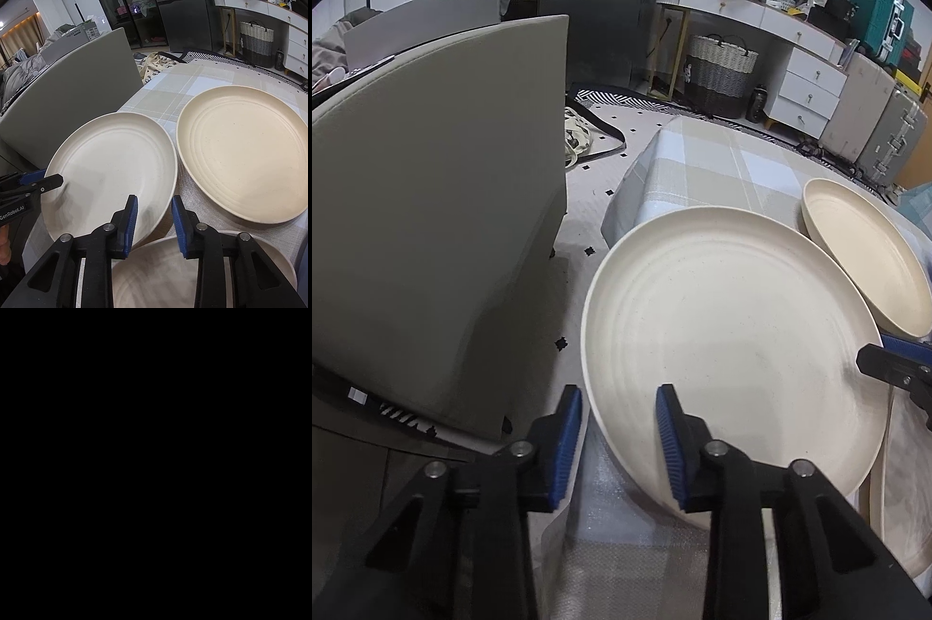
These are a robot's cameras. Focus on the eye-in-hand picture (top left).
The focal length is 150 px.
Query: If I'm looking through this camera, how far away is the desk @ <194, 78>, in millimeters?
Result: 247 mm
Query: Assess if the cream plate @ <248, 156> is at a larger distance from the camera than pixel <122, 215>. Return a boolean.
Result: True
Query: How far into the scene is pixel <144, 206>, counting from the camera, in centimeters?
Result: 13.4 cm
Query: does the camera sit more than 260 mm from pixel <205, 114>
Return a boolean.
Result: False
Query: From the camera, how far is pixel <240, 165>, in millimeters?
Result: 133 mm
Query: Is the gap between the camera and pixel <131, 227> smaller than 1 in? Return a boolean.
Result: False
